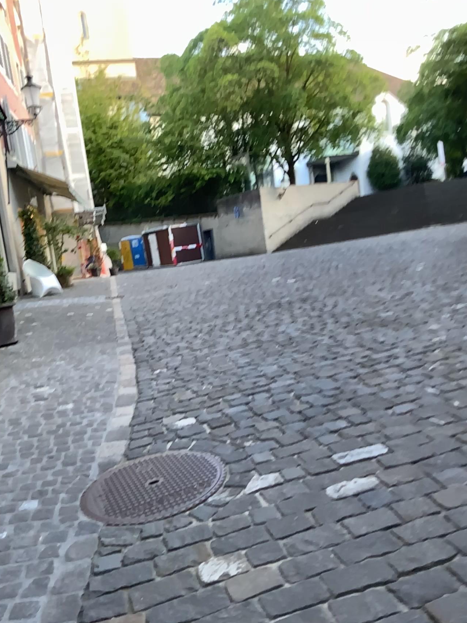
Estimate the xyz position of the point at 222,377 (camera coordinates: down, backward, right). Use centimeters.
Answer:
(49, -430, -8)

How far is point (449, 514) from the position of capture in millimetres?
2171

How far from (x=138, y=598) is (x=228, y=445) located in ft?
3.90

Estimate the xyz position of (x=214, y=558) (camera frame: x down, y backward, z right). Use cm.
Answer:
(91, -213, -7)

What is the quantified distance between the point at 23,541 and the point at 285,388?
1.93 meters

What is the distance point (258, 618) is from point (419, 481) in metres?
0.96

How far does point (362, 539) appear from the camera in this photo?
2.09 meters

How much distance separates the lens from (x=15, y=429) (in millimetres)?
3744

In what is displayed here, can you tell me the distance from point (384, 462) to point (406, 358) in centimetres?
155

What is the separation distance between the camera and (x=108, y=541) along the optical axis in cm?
236

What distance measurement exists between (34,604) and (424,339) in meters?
3.32

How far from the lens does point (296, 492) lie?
249 cm

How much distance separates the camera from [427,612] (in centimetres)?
170

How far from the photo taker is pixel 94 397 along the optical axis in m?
4.30

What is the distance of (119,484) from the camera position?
284cm

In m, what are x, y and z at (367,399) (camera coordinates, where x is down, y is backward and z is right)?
(0.52, -3.41, 0.79)

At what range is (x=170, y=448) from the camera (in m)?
3.20
